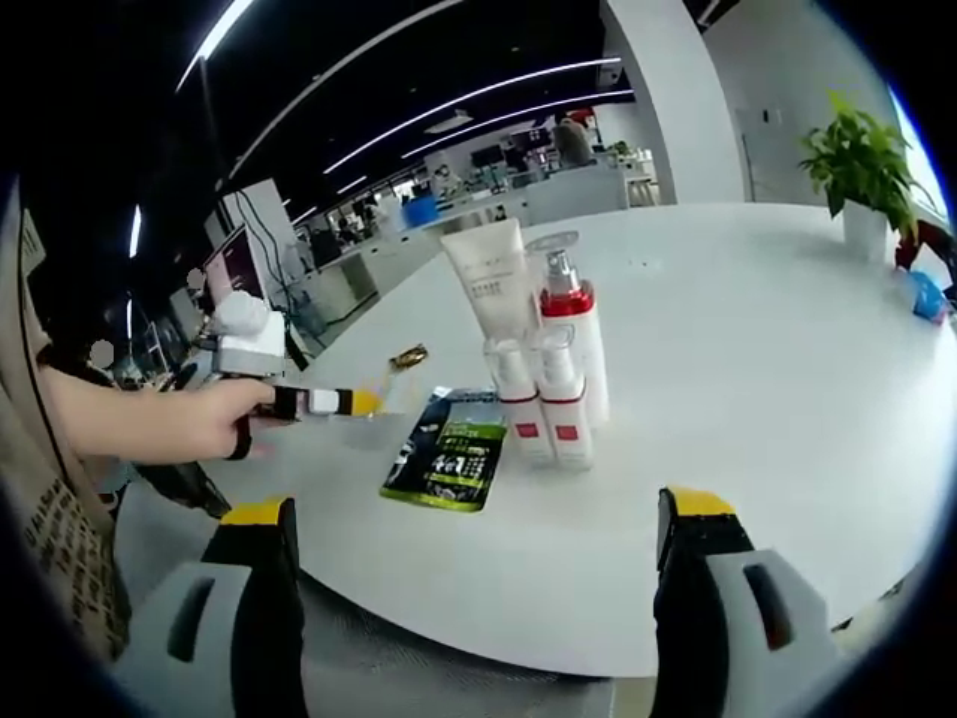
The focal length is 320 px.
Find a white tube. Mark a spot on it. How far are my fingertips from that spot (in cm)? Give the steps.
Where the fingertips would meet: pixel (502, 486), depth ≈ 12.8 cm
White tube: pixel (486, 255), depth ≈ 21.8 cm
Ahead = object depth − fingertip depth = 21.8 − 12.8 = 9.0 cm
Right of the fingertips ≈ -0.4 cm
Down from the fingertips ≈ -12.9 cm
Total distance = √(ahead² + right² + down²) = √(9.0² + (-0.4)² + (-12.9)²) = 15.7 cm
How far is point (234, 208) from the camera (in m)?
3.06
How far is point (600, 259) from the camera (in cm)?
59.9
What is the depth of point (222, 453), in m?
0.19
